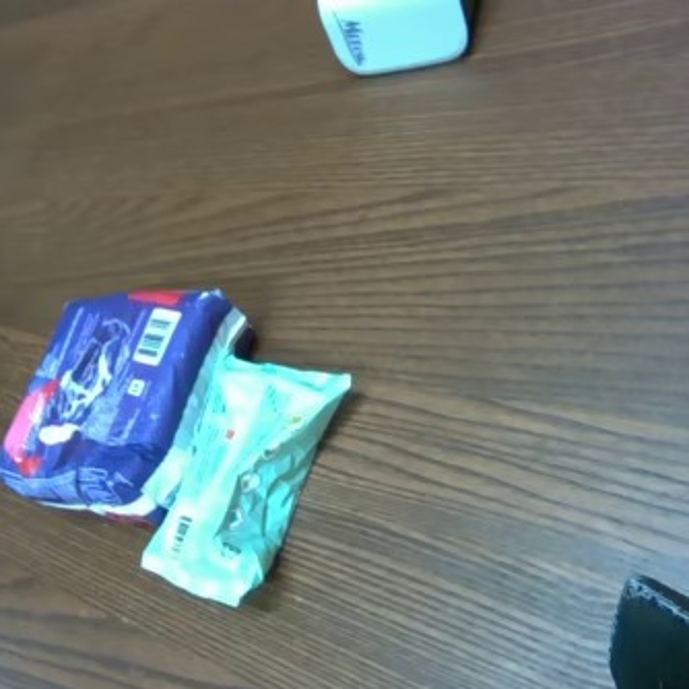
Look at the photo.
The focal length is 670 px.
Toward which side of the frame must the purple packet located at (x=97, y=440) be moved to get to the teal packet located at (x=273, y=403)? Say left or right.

Right.

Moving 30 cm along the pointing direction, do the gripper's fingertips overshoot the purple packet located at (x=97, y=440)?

Yes.

